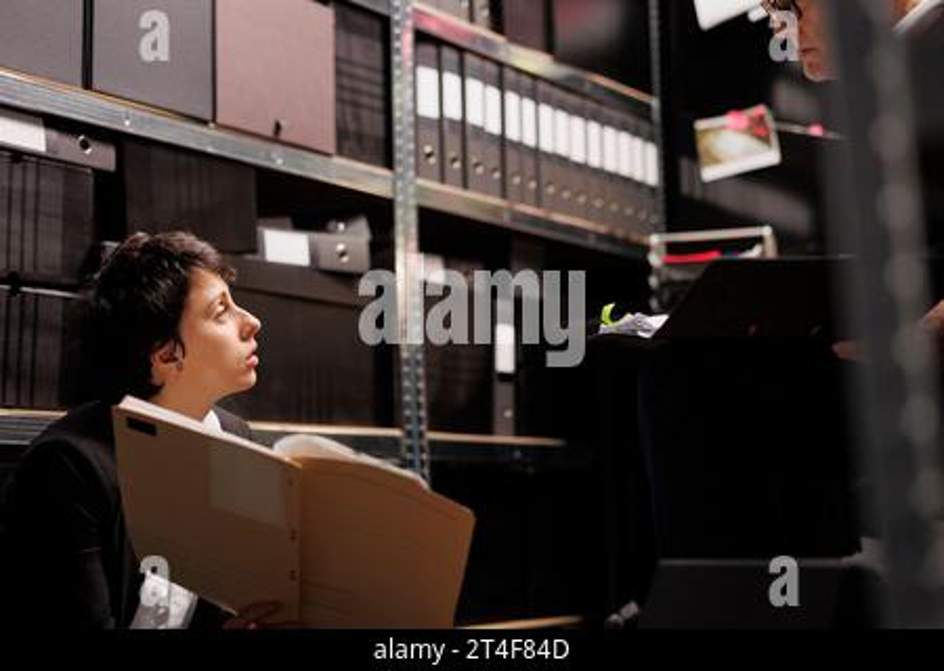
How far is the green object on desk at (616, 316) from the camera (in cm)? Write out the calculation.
Edges: (599, 315), (633, 315)
Physical size ~ 3.1 cm
Size in pixels = 633 - 599 = 34 px
Focal length ~ 1270 px
Distance from the camera = focal length * physical size / size in pixels = 1270 * 3.1 / 34 = 115.8 cm
